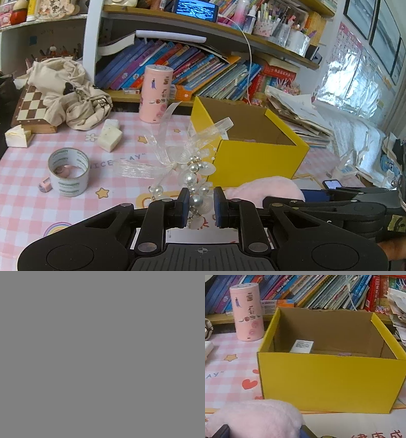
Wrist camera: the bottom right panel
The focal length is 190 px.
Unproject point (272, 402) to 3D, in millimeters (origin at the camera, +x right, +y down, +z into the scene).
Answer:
(-26, 37, 147)

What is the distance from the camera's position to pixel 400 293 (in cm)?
63.1

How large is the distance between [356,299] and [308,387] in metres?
0.50

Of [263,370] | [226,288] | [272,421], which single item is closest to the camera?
[272,421]

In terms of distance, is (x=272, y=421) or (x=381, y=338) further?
(x=381, y=338)

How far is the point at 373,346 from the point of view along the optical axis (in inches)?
17.81

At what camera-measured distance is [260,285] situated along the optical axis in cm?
62.8

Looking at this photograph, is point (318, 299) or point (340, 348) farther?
point (318, 299)

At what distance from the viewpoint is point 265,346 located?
311 mm

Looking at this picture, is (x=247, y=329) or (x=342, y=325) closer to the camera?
(x=342, y=325)

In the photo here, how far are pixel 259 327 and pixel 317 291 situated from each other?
0.829 ft

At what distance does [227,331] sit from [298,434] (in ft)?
2.00

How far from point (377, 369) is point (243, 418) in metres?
0.22

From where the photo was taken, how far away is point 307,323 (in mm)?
472

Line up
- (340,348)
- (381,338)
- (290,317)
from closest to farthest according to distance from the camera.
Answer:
1. (381,338)
2. (290,317)
3. (340,348)

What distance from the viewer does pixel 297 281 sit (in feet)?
2.06

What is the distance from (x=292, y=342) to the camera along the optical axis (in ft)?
1.63

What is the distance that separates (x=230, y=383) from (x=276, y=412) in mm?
293

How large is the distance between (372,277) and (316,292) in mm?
220

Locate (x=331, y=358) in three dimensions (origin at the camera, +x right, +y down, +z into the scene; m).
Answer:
(0.038, 0.002, 0.275)

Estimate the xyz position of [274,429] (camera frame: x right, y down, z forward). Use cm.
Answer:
(-2.0, 4.9, 12.2)

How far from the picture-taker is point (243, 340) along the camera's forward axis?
55.4 centimetres

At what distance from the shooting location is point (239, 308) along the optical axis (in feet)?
1.64
